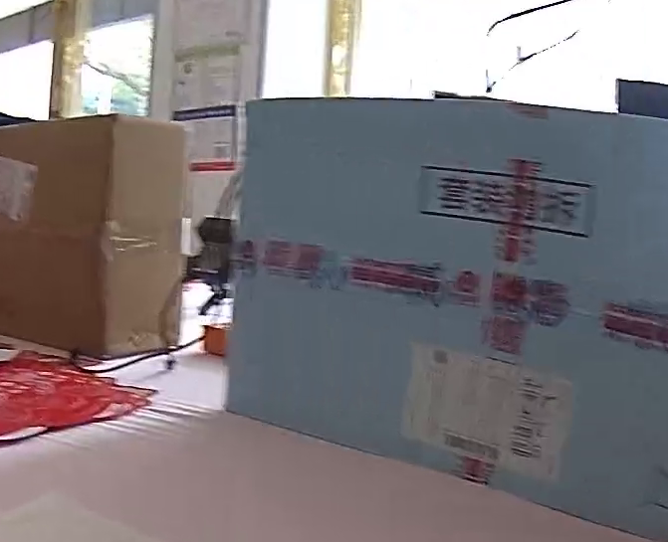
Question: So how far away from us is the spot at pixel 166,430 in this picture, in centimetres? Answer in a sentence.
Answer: In camera coordinates, the spot at pixel 166,430 has a depth of 59.4 centimetres.

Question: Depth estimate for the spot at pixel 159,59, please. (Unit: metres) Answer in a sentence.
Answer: The spot at pixel 159,59 lies at roughly 2.450 metres from the camera.

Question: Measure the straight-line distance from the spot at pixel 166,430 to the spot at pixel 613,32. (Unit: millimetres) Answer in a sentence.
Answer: The actual distance between the spot at pixel 166,430 and the spot at pixel 613,32 is close to 3032 millimetres.

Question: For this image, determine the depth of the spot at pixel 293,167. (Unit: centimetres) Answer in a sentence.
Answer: The distance from the camera to the spot at pixel 293,167 is 61.9 centimetres.

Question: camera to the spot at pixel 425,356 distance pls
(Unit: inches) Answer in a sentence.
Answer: The camera sees the spot at pixel 425,356 at a depth of 22.0 inches.

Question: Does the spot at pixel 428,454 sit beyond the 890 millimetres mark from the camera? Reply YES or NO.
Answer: NO

